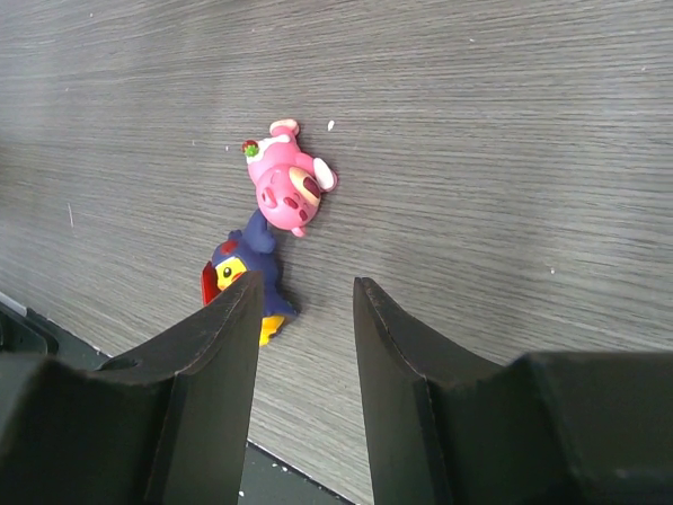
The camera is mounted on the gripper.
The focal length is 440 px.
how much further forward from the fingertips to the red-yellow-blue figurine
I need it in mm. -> 63
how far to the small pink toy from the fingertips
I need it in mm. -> 86
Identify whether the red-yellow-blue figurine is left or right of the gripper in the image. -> left
